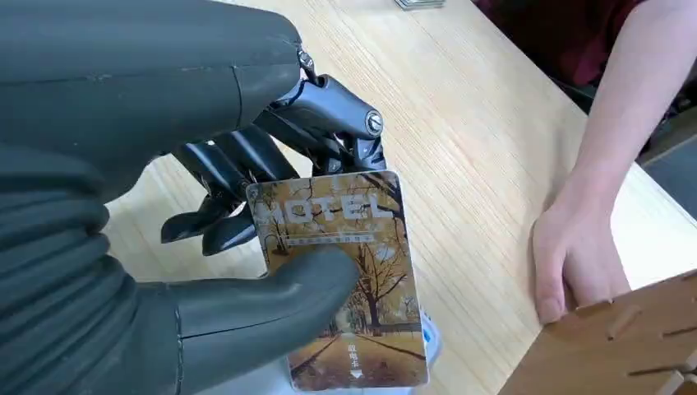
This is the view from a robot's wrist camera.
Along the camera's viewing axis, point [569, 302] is 24.8 cm out.
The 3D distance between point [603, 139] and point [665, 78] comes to 8.2 cm.
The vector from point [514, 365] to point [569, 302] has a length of 6.9 cm.
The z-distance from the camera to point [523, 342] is 22.7 cm.
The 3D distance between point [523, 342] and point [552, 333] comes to 2.0 cm.
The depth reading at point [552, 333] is 22.6 cm.
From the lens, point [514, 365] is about 21.5 cm away.
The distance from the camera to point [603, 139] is 29.4 cm.
